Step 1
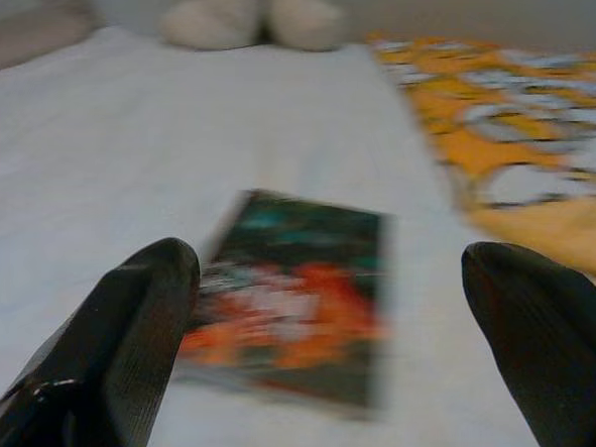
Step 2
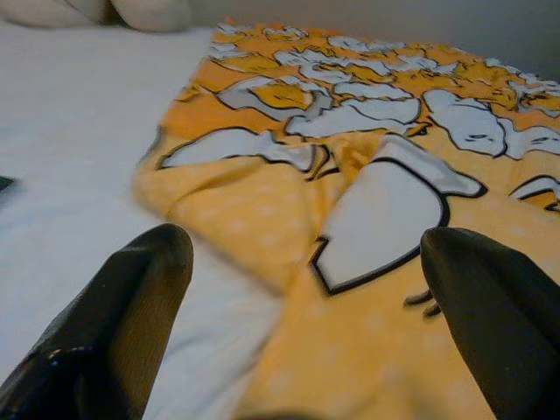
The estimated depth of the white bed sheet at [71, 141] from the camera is 412 millimetres.
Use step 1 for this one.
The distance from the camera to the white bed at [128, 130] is 576 millimetres.
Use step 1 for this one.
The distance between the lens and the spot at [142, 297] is 71 millimetres.
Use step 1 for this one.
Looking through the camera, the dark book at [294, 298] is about 295 millimetres away.
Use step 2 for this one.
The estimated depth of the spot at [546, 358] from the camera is 60 millimetres.
